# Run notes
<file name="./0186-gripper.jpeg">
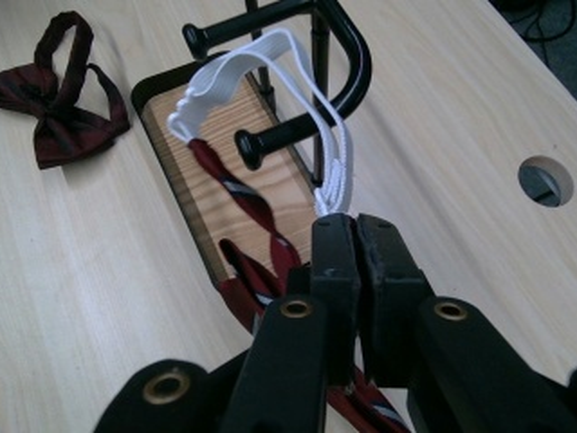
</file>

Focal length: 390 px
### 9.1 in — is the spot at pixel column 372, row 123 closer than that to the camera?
No

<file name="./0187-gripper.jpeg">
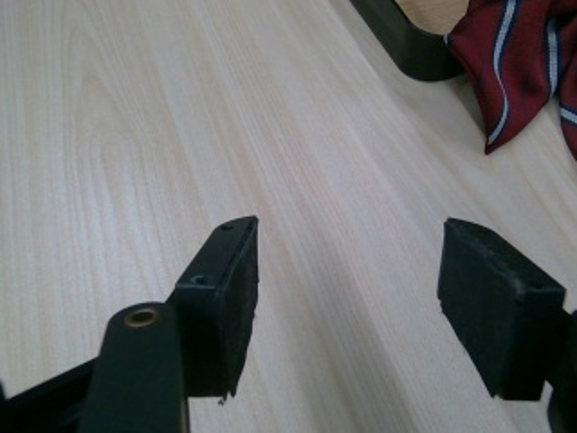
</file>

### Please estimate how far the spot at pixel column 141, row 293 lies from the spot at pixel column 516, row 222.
Straight line: 6.6 in.

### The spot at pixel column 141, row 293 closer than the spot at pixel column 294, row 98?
Yes

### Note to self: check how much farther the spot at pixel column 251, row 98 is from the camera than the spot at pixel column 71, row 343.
Something like 1.9 in.

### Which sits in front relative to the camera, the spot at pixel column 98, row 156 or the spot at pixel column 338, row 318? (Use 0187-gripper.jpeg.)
The spot at pixel column 338, row 318 is nearer.

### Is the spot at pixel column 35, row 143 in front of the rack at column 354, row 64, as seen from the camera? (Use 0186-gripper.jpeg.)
No

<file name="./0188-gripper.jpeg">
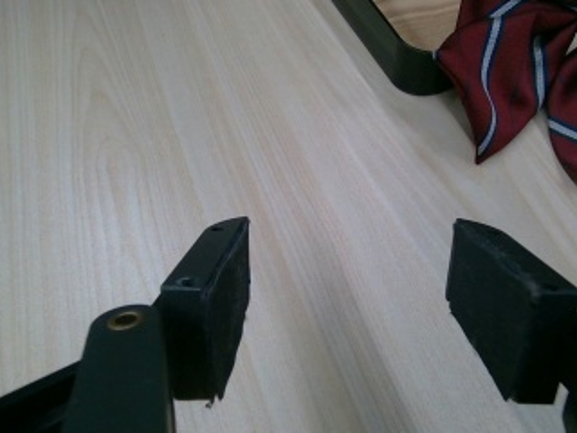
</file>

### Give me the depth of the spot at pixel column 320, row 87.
It's 8.9 in away.

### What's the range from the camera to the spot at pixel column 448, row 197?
Depth: 7.3 in.

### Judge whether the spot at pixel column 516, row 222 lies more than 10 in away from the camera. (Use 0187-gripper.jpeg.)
No

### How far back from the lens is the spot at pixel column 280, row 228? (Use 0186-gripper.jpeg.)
Its depth is about 11.8 in.

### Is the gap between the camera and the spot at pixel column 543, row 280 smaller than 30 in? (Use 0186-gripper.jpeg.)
Yes

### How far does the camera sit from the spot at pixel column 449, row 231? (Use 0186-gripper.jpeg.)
12.2 in from the camera.

